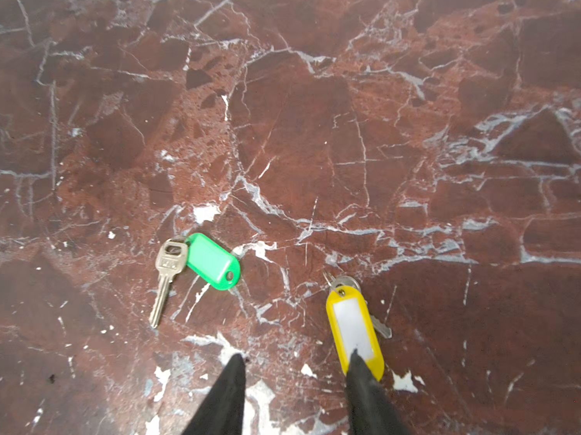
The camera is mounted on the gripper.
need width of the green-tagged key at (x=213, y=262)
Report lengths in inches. About 0.9 in, judging by the image.
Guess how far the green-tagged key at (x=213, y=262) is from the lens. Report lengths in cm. Approximately 17.3 cm.
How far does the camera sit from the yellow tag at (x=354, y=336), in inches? Estimated at 5.6 in.
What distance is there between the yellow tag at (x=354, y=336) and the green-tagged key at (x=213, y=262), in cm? Just about 9.7 cm.
